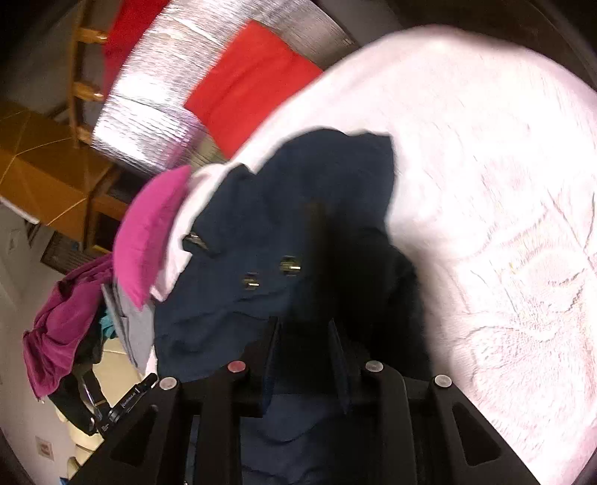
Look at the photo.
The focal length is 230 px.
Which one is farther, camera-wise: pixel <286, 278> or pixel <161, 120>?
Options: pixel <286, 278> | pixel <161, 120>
pixel <161, 120>
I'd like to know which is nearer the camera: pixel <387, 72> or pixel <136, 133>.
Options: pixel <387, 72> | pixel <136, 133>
pixel <387, 72>
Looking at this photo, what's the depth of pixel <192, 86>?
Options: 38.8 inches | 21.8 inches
21.8 inches
